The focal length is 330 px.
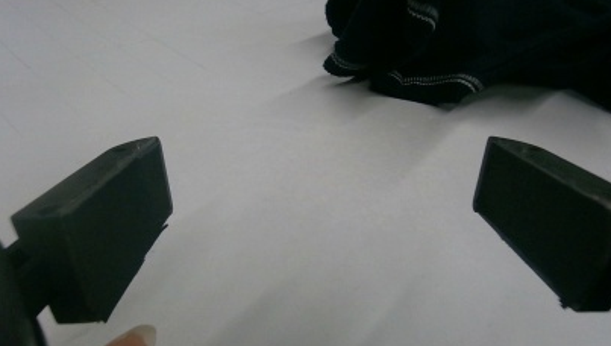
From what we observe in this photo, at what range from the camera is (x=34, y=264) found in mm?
54

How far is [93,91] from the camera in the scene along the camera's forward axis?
0.21 meters

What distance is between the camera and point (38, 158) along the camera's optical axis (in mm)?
161

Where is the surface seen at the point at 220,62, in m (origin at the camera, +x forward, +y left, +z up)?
(0.256, 0.066, 0.086)

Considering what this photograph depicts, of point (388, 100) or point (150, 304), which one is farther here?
point (388, 100)

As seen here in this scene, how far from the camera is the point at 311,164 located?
0.18 metres

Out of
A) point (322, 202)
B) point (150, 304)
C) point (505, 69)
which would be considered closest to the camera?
point (150, 304)

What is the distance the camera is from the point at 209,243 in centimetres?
13.9

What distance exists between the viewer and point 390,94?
0.833 ft

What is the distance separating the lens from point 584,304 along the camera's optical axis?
0.207 feet

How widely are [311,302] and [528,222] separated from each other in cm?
8.1

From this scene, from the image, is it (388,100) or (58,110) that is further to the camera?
(388,100)

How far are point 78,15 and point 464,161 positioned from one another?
0.34 meters

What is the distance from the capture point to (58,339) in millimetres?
102

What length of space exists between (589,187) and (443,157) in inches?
5.75

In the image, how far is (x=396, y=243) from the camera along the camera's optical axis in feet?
0.50

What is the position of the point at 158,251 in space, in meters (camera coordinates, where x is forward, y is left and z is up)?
(0.133, 0.060, -0.032)

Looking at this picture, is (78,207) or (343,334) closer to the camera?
(78,207)

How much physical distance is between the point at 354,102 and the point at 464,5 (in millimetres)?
91

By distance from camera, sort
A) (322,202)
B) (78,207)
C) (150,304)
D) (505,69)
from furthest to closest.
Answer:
(505,69) > (322,202) > (150,304) > (78,207)

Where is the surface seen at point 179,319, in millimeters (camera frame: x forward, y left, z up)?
(115, 44, -51)

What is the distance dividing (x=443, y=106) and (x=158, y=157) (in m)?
0.23

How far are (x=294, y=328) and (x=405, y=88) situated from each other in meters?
0.19
